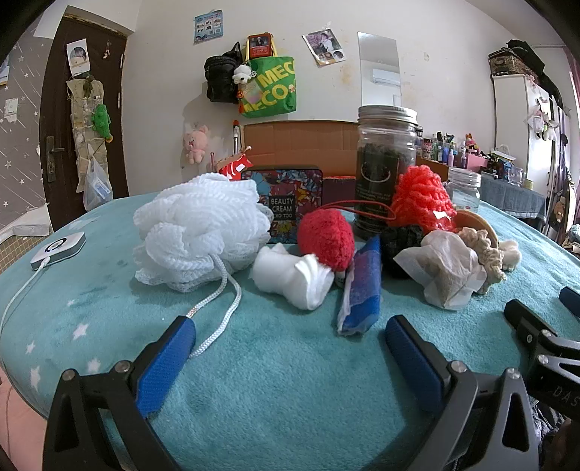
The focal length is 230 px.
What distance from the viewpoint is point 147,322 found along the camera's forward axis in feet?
0.361

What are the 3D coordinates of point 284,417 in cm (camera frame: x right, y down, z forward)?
(-0.2, 6.7, 6.5)

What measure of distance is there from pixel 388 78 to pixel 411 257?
1660 millimetres

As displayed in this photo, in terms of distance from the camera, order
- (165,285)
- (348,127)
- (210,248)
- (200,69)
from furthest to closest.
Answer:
(200,69) → (348,127) → (165,285) → (210,248)

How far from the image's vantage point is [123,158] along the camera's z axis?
136.3 centimetres

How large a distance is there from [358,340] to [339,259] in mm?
47

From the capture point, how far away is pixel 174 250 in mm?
114

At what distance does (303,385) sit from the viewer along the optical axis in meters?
0.079

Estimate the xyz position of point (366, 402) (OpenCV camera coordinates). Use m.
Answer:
(0.030, 0.065, 0.069)

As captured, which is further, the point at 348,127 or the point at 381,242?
the point at 348,127

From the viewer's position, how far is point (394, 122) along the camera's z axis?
6.40 inches

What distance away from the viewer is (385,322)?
11.1 cm

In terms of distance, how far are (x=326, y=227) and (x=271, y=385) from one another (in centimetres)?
9.2

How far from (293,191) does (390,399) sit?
6.49 inches

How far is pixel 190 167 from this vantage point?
4.748ft

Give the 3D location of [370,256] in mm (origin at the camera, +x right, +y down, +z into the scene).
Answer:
(50, 12, 136)

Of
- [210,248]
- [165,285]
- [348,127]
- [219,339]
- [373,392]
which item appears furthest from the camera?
[348,127]

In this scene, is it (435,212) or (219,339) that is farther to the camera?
(435,212)

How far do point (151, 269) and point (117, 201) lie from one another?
549 mm

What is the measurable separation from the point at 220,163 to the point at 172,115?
142.1 centimetres

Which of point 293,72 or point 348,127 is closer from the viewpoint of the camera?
point 348,127

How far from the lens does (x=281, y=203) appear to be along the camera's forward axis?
0.196 m

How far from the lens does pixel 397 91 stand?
1.241 meters
